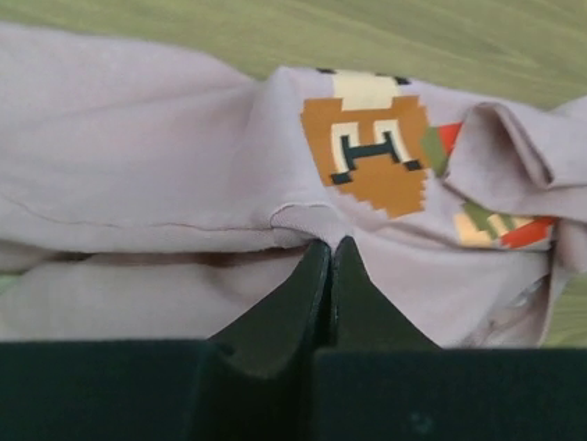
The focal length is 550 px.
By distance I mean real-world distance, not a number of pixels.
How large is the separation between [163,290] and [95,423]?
0.747 ft

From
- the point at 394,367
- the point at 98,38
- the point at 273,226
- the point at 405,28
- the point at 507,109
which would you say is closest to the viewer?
the point at 394,367

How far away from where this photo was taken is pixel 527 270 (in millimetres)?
327

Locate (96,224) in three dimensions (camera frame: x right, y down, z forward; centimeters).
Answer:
(-8.2, 0.1, 23.9)

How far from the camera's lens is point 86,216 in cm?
24.2

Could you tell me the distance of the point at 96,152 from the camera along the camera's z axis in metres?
0.260

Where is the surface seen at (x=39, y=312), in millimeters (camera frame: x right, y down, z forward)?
(-108, 39, 249)

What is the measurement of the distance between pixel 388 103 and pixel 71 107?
16.9 cm

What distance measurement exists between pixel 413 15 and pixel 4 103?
0.816 feet

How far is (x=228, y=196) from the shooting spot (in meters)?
0.243

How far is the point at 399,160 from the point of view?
316 millimetres

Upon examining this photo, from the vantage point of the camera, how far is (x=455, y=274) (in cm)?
30.2

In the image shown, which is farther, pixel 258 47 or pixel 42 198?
pixel 258 47

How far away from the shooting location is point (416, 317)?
0.955ft

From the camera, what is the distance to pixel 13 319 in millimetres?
250

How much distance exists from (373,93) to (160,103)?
11.8cm

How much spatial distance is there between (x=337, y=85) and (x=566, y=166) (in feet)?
0.470

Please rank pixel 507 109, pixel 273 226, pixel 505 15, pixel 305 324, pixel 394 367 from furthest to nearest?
pixel 505 15 > pixel 507 109 > pixel 273 226 > pixel 305 324 > pixel 394 367

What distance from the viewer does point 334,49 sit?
33.2 centimetres

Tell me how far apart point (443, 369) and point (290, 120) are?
8.99 inches

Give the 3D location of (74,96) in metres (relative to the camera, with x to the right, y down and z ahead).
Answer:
(-0.103, -0.059, 0.266)

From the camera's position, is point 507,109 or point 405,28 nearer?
point 507,109

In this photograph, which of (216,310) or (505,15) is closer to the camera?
(216,310)
